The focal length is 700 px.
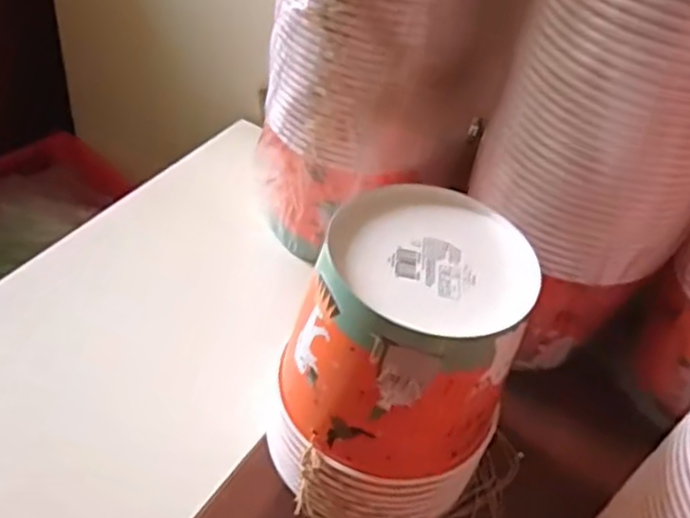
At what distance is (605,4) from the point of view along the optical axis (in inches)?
16.67

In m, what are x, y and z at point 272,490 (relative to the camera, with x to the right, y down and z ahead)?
(-0.054, 0.173, 0.513)

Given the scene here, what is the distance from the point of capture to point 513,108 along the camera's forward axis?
505 millimetres

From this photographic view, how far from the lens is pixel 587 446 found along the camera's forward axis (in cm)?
60.5

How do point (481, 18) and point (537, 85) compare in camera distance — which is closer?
point (537, 85)

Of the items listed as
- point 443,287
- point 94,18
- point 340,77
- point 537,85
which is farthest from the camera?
point 94,18

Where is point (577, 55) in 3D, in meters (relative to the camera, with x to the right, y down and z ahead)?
(0.146, -0.128, 0.451)

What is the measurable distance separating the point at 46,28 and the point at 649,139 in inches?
38.51

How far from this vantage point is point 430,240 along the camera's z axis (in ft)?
1.49

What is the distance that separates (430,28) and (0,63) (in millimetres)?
861

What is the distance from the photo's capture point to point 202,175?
78.9 centimetres

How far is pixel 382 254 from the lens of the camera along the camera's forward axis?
435 mm

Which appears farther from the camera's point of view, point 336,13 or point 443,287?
point 336,13

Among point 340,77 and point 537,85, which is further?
point 340,77

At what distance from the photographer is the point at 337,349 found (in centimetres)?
42.0

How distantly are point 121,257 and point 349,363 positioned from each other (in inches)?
14.77

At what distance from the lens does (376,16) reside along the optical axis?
0.50 m

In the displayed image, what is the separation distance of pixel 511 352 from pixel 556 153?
152 mm

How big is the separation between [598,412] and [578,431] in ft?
0.08

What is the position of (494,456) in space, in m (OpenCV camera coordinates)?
(0.121, 0.161, 0.572)

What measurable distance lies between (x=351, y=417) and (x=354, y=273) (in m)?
0.09

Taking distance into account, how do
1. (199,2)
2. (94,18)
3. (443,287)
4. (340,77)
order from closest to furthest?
(443,287) → (340,77) → (94,18) → (199,2)

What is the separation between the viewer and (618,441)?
594 millimetres
